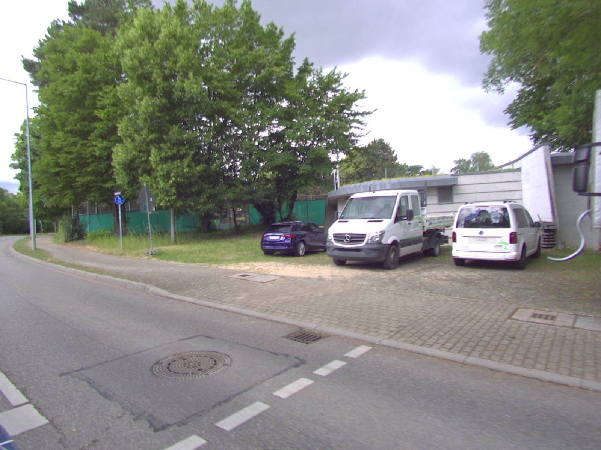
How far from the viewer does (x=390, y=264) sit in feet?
35.4

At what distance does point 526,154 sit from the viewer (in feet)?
52.9

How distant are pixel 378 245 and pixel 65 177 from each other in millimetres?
20440

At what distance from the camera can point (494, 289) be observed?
8.05 m

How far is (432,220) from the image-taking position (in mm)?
13128

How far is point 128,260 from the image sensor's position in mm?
13947

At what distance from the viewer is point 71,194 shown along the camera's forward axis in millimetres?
22323

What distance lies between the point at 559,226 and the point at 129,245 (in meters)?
18.3

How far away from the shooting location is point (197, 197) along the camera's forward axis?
18782 millimetres

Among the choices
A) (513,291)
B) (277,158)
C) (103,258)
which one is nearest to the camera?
(513,291)

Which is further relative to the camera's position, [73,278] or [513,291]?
[73,278]

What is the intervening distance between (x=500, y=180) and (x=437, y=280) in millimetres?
9905

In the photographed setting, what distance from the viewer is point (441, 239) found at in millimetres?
14216

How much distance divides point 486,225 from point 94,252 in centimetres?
1749

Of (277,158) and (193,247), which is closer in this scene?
(193,247)

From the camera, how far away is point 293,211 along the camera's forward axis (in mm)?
25857

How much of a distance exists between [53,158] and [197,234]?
9495 millimetres

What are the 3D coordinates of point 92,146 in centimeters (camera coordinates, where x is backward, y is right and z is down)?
(-2301, -1328, -487)

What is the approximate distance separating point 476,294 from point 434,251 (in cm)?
612

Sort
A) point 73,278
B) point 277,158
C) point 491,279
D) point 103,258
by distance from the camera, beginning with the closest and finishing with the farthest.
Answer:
point 491,279 < point 73,278 < point 103,258 < point 277,158

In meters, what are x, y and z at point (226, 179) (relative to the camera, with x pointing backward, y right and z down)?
(-22.90, -4.64, -2.76)

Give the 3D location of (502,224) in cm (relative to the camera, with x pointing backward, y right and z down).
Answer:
(-1023, 525, -3)
